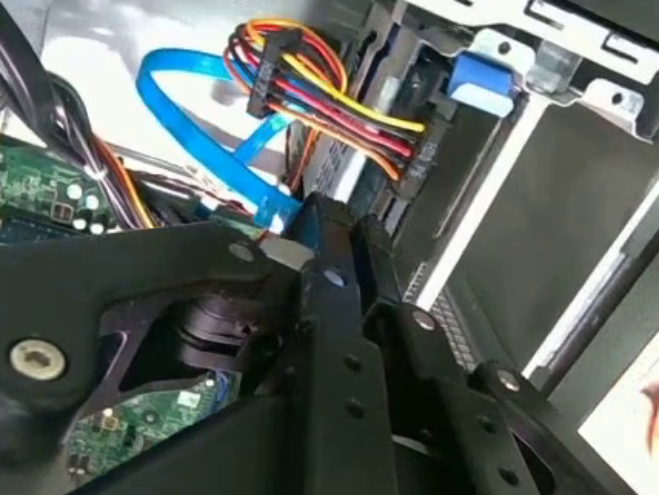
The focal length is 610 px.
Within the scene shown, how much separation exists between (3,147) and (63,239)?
0.837ft

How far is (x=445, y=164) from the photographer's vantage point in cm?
18.1

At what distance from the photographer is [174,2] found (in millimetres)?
295

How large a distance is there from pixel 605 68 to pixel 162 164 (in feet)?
0.754

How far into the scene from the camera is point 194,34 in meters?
0.303

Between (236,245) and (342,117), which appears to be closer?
(236,245)

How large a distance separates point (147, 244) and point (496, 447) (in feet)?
0.203

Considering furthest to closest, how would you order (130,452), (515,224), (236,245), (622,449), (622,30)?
1. (622,449)
2. (130,452)
3. (515,224)
4. (622,30)
5. (236,245)

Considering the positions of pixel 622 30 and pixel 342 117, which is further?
pixel 342 117

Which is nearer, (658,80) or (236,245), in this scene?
(236,245)

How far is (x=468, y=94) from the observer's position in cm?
16.3

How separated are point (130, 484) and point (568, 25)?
14.1 centimetres

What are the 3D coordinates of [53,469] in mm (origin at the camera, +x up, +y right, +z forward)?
(-25, -31, 66)

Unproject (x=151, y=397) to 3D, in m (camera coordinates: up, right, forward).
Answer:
(-0.097, -0.115, 0.387)

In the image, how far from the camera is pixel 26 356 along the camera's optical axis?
0.218 ft

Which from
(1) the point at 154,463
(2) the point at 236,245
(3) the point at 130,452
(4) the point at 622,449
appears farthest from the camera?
(4) the point at 622,449

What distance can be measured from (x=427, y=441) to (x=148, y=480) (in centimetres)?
4.8

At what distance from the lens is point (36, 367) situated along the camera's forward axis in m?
0.066

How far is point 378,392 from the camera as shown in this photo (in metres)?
0.087

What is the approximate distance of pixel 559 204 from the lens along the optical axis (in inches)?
9.69

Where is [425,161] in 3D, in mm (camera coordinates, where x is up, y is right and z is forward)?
(23, 26, 170)

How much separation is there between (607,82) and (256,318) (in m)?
0.119

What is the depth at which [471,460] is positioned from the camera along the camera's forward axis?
3.28 inches
